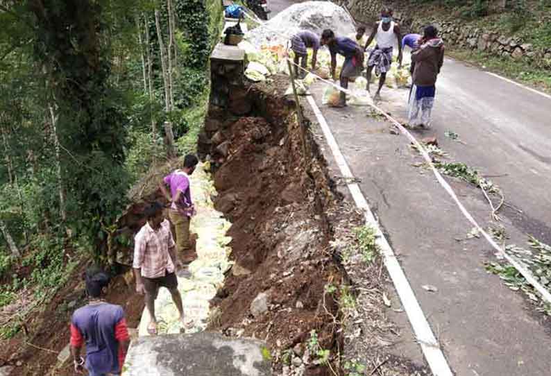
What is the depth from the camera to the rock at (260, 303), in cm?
488.7
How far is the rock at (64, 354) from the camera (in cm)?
712.5
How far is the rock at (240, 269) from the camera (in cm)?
660.9
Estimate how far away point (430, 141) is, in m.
7.26
